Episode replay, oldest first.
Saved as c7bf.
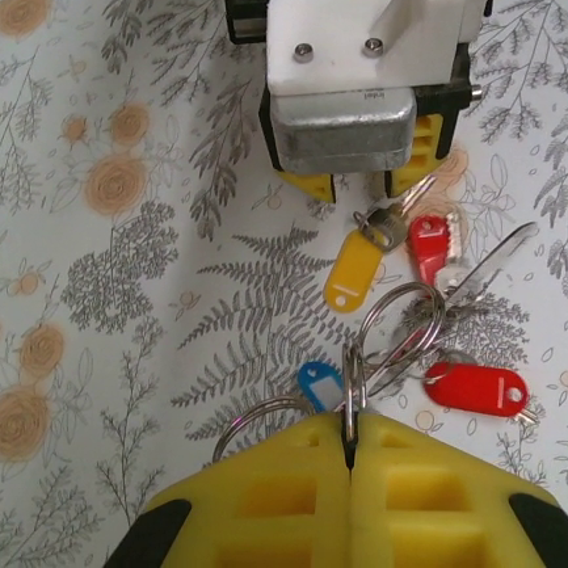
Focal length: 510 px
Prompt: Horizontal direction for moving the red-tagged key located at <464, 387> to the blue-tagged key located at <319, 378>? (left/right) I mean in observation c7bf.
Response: left

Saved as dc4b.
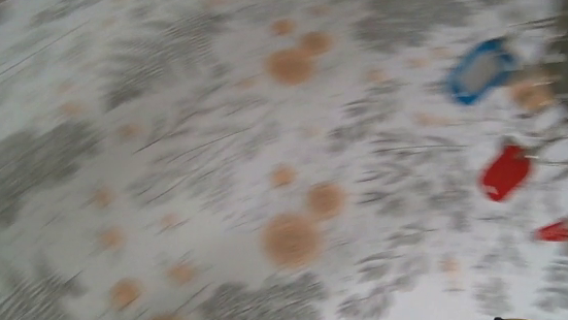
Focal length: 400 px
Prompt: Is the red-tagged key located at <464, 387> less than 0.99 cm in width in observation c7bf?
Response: no

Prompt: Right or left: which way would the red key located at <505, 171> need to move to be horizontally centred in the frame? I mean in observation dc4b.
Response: left

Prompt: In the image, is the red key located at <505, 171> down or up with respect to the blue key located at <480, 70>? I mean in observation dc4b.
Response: down

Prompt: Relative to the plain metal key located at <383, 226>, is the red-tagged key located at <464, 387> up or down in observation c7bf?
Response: down

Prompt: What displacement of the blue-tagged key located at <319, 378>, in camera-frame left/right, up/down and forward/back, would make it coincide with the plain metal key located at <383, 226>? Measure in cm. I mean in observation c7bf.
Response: right 3.4; up 7.8; forward 1.9

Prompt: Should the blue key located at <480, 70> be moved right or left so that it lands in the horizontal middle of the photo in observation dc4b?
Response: left

